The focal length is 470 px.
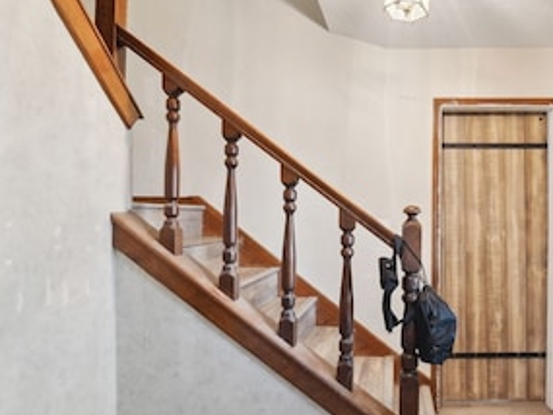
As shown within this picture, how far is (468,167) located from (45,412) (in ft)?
8.35

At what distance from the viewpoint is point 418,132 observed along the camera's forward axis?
2.96 metres

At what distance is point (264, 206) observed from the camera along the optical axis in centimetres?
312

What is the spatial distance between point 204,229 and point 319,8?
1550 mm

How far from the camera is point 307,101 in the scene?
3.11 m

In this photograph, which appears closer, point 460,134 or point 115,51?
point 115,51

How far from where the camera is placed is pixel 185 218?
2756mm

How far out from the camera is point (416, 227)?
75.4 inches

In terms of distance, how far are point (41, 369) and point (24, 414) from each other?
0.13m

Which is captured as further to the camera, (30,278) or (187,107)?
(187,107)

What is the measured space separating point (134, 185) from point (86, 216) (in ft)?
4.74

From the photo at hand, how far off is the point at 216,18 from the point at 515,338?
287 centimetres

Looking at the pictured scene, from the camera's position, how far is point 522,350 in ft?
9.45

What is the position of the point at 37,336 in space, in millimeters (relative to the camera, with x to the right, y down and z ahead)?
(-709, 415, 1744)

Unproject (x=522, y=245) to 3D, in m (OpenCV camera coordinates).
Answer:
(1.68, 0.26, 2.88)

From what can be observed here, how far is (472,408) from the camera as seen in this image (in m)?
2.86

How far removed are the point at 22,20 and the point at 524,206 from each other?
8.99ft

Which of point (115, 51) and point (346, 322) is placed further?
point (115, 51)

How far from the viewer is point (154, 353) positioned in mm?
2078

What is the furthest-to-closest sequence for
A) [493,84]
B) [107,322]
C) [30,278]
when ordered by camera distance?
[493,84] > [107,322] > [30,278]

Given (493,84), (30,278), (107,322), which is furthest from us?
(493,84)

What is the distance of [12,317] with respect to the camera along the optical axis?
1654mm

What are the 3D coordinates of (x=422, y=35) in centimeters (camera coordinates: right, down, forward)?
(92, -106, 279)
